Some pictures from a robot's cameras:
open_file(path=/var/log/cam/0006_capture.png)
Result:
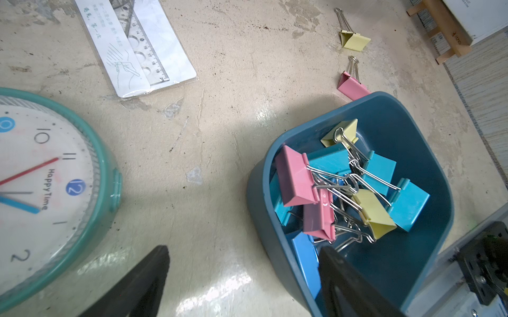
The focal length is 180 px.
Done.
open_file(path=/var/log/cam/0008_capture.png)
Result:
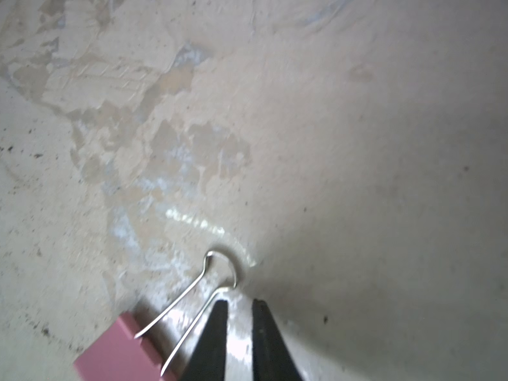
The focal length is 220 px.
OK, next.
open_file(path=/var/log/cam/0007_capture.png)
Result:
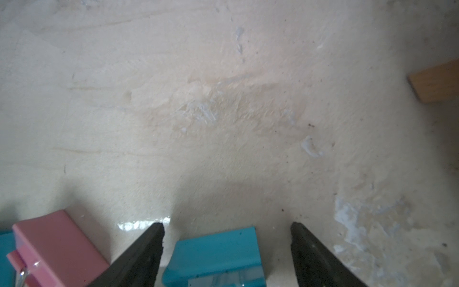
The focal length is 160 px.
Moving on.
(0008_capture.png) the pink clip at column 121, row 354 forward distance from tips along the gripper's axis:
0.9 cm
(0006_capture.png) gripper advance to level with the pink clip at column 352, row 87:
23.2 cm
